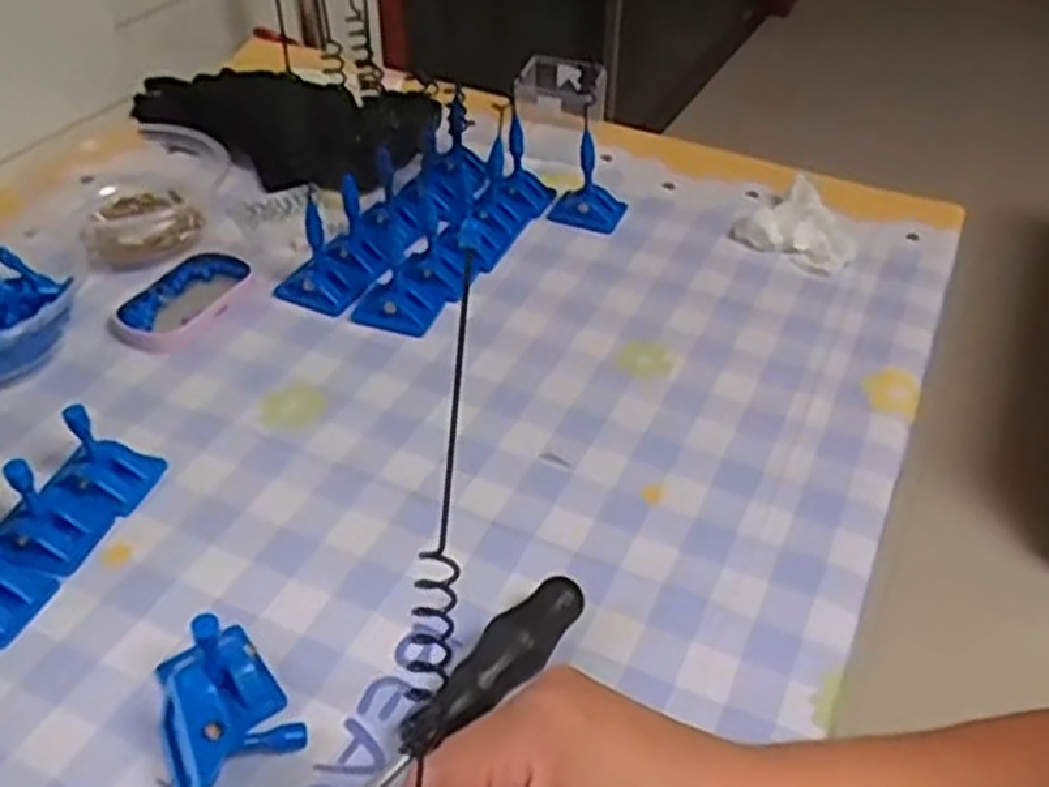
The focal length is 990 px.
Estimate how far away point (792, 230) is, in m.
0.62
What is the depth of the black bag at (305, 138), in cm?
69.6
